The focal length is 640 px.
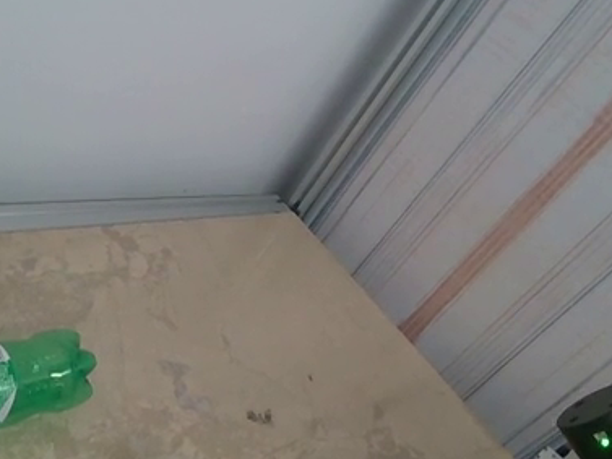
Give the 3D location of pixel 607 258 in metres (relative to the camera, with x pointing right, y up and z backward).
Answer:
(0.347, -0.035, -0.780)

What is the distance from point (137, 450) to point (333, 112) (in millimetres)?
625

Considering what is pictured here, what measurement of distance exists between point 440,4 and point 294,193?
0.339 meters

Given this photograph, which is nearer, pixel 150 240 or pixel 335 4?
pixel 150 240

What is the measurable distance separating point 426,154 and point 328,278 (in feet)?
0.709

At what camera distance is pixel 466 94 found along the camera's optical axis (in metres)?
0.865

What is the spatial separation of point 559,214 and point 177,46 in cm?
49.3

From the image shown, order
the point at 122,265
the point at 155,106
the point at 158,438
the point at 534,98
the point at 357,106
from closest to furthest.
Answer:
the point at 158,438, the point at 122,265, the point at 155,106, the point at 534,98, the point at 357,106

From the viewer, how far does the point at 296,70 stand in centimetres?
86.9

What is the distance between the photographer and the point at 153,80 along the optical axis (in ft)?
2.330

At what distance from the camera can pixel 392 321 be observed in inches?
37.13

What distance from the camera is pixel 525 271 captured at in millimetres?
832

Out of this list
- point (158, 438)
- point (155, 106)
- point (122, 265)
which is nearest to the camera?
point (158, 438)

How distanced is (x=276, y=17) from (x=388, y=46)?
0.207 m

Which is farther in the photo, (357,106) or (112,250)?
(357,106)

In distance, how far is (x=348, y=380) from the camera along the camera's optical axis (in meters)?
0.711

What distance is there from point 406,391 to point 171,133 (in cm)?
42.7

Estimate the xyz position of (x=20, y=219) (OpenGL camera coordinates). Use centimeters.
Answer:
(-28.7, 1.1, -60.9)

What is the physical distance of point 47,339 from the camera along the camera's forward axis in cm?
44.6

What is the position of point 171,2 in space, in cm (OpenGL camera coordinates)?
(-13.9, 23.3, -65.4)

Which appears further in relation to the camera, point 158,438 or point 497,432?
point 497,432

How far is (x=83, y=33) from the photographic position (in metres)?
0.607

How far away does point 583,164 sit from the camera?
31.15 inches
